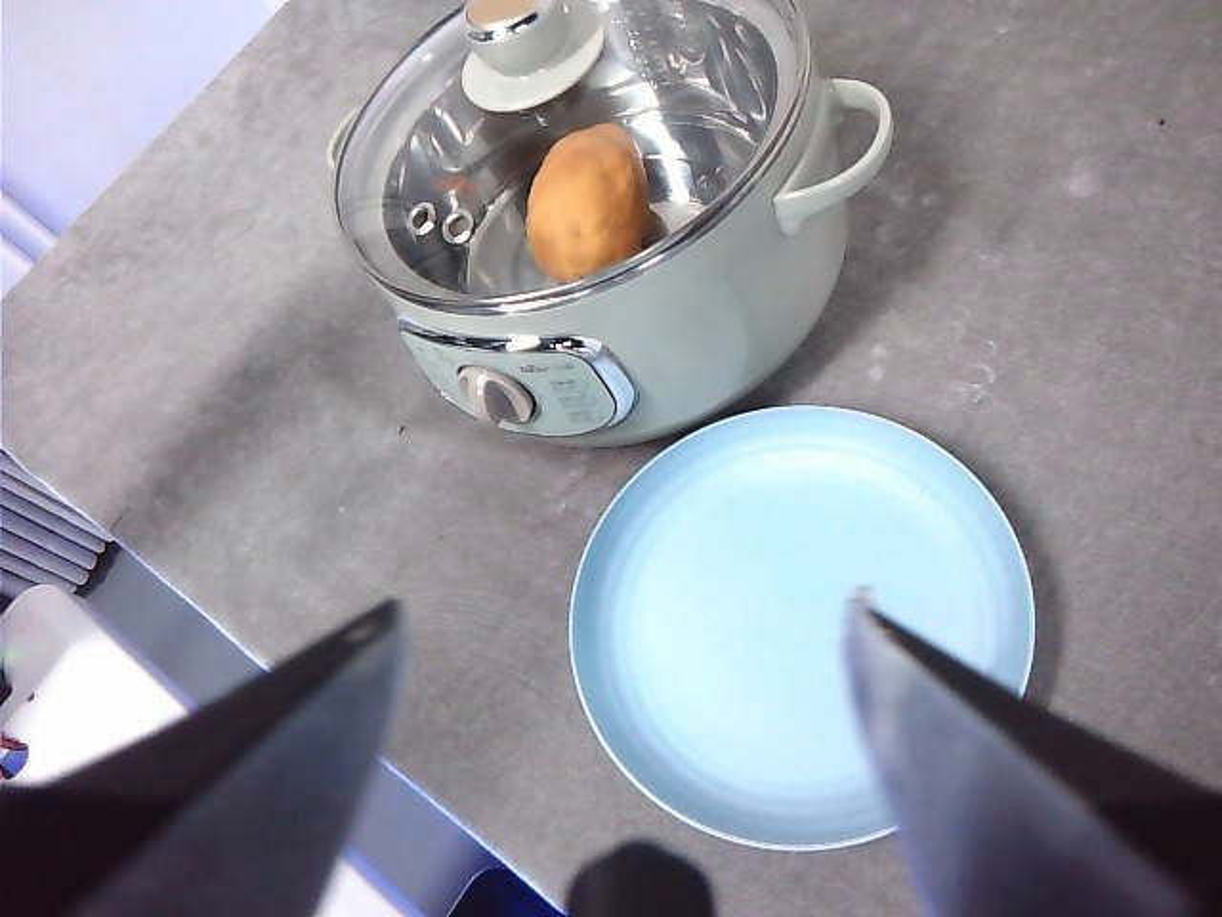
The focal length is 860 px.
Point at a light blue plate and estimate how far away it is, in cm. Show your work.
Position in the image: (802, 623)
Edge pixels: (637, 786), (950, 455)
Size in pixels = √((950 - 637)² + (786 - 455)²) = 456 px
Physical size ≈ 20.1 cm
Distance from the camera = focal length × physical size / size in pixels = 860 × 20.1 / 456 = 37.9 cm
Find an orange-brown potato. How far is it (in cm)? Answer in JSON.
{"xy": [589, 203], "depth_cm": 43.0}
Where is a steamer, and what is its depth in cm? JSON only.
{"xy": [650, 306], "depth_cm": 36.7}
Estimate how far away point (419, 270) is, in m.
0.438
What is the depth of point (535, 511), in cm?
47.4
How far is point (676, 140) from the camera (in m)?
0.504
